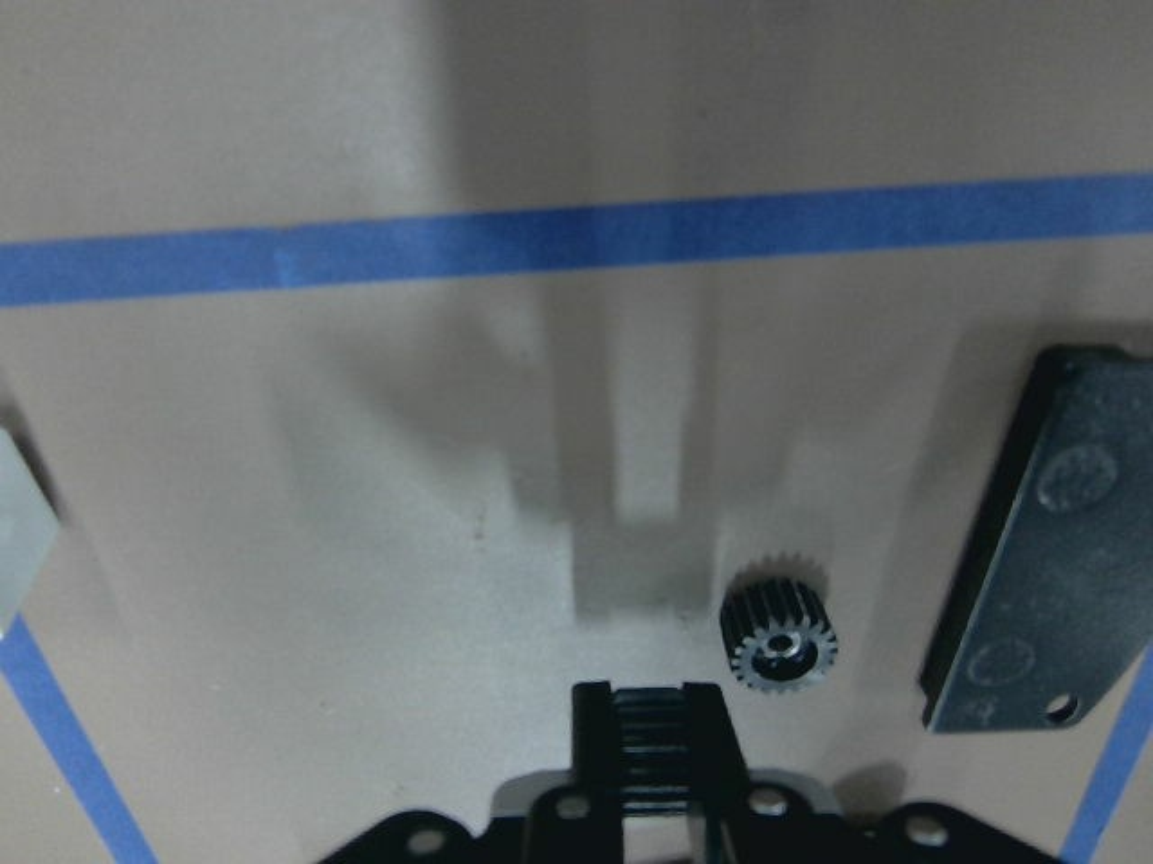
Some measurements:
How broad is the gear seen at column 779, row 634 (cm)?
about 2.0 cm

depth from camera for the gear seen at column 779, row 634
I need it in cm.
about 16.2 cm

